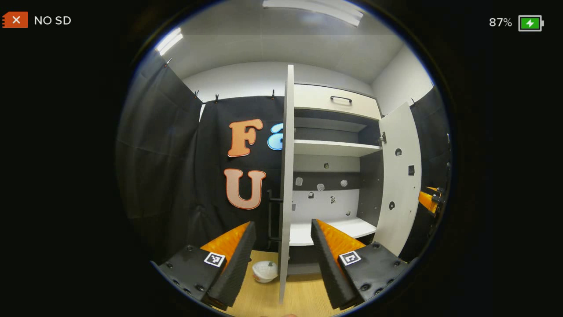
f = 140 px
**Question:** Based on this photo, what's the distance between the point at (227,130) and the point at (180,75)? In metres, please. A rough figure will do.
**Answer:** Looks like 2.43 m.

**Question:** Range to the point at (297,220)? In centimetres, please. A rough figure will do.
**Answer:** Around 76 cm.

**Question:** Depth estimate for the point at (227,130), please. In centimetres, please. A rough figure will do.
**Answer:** Around 110 cm.

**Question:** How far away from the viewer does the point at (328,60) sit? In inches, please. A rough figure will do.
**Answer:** Its depth is about 63 in.

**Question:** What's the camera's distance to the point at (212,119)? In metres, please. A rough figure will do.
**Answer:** Estimated at 1.14 m.

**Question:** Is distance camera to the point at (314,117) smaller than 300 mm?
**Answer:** nope

